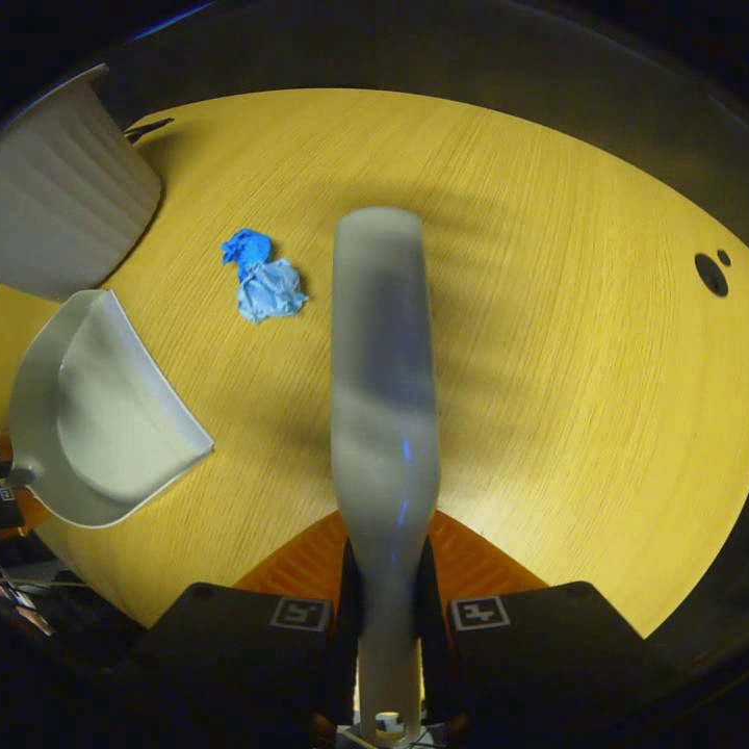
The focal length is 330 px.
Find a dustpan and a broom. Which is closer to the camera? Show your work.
Dustpan: pixel (94, 420), depth: about 20.7 cm
Broom: pixel (382, 386), depth: about 10.8 cm
Compare the depths: 10.8 < 20.7
Closer: broom
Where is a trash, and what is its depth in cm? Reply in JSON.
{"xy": [263, 281], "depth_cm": 18.7}
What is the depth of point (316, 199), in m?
0.22
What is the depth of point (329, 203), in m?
0.22
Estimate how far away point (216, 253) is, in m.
0.22
